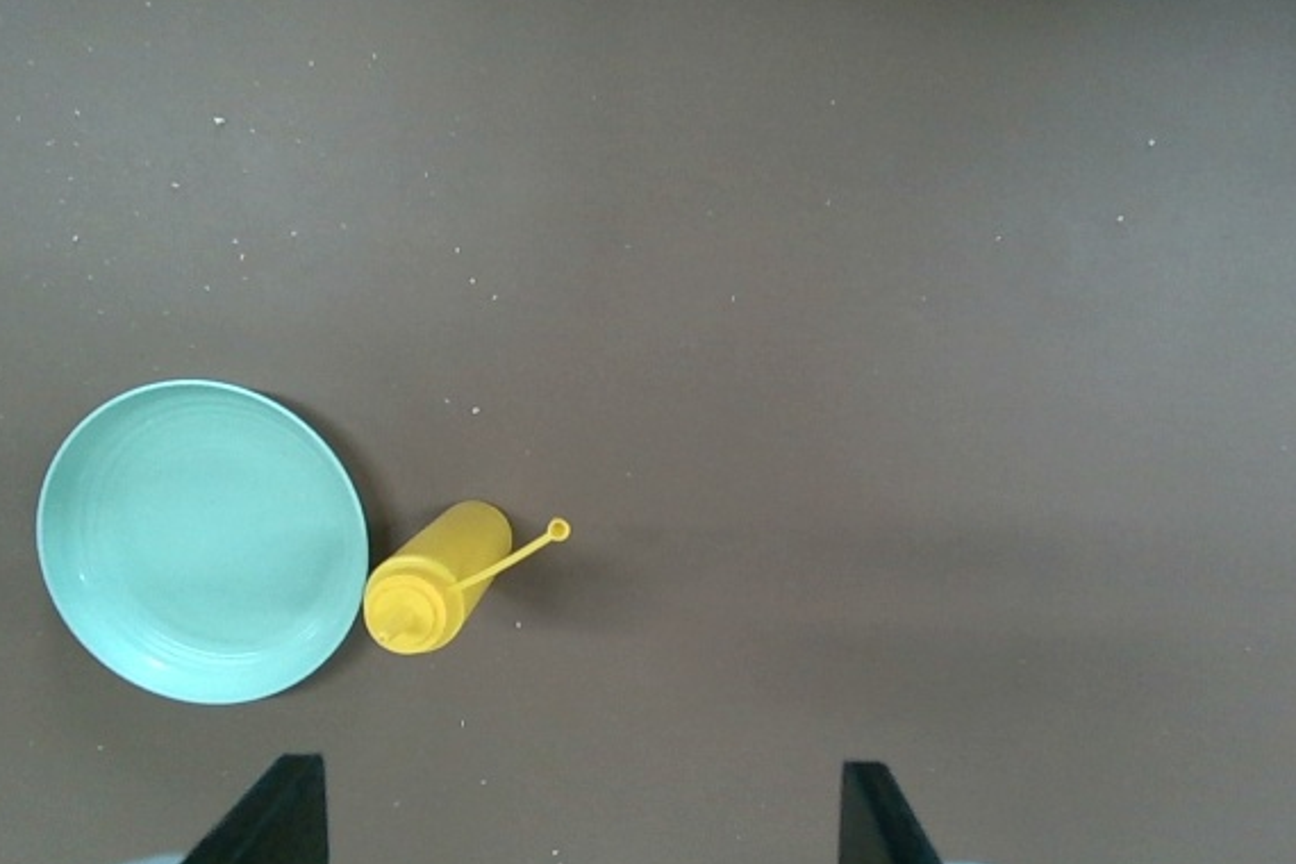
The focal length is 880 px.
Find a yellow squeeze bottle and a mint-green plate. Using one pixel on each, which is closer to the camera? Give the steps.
Yellow squeeze bottle: pixel (428, 587), depth ≈ 39.9 cm
Mint-green plate: pixel (201, 524), depth ≈ 54.0 cm
Depths: 39.9 < 54.0
Closer: yellow squeeze bottle
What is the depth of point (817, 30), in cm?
50.2
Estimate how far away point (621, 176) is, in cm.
51.4
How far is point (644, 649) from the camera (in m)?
0.555
